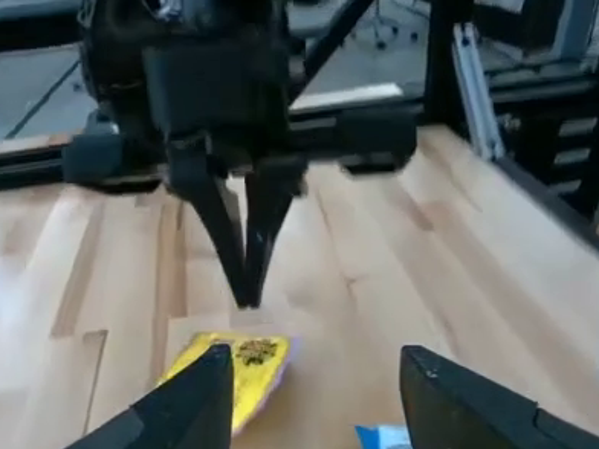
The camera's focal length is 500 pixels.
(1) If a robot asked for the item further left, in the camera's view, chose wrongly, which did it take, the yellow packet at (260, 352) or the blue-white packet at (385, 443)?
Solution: The blue-white packet
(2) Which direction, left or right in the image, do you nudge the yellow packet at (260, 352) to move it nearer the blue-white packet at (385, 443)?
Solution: Right
